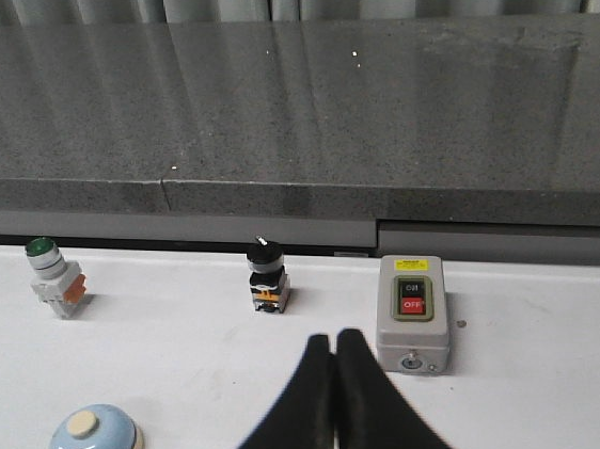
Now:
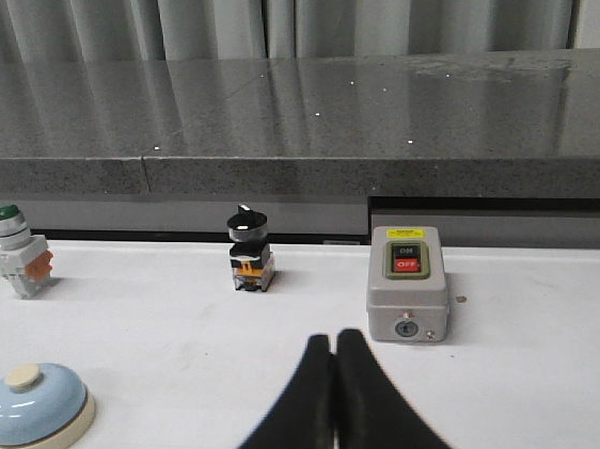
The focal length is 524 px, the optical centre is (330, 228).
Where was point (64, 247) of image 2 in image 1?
[91, 258]
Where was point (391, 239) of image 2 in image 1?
[398, 272]
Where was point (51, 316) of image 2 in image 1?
[91, 338]
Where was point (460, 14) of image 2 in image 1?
out of view
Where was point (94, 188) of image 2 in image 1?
[117, 206]
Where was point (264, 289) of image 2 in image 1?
[281, 310]
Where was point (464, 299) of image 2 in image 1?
[464, 323]
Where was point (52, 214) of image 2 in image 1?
[78, 225]
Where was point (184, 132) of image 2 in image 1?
[197, 143]
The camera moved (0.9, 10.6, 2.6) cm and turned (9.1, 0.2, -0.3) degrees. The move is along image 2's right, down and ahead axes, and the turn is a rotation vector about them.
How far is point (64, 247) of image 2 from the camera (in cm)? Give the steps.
Match in image 1: (91, 258)
Lens distortion: small
With the camera's turn undone = (91, 258) rotated by (-9.1, -0.2, 0.3) degrees = (83, 342)
Disparity in y = 342 - 247 = 95 px
Pixels from centre = 342 - 228 = 114 px
Depth = (focal length * move down - pixels from centre * move ahead) / disparity = (524 * 10.6 - 114 * 2.6) / 95 = (5554.4 - 296.4) / 95 = 5258 / 95 = 55.3 cm
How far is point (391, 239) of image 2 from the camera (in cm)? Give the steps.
Match in image 1: (398, 272)
Lens distortion: small
With the camera's turn undone = (398, 272) rotated by (-9.1, -0.2, 0.3) degrees = (397, 358)
Disparity in y = 358 - 239 = 119 px
Pixels from centre = 358 - 228 = 130 px
Depth = (focal length * move down - pixels from centre * move ahead) / disparity = (524 * 10.6 - 130 * 2.6) / 119 = (5554.4 - 338) / 119 = 5216.4 / 119 = 43.8 cm
